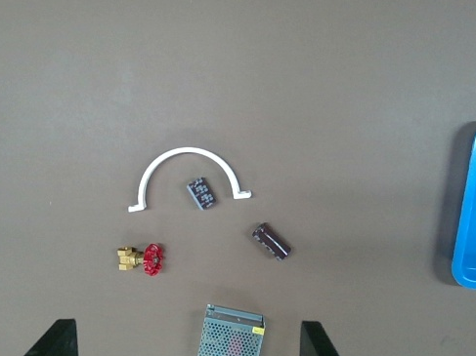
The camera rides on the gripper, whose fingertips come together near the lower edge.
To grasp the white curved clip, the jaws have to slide right.
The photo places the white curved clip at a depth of 60.0 centimetres.
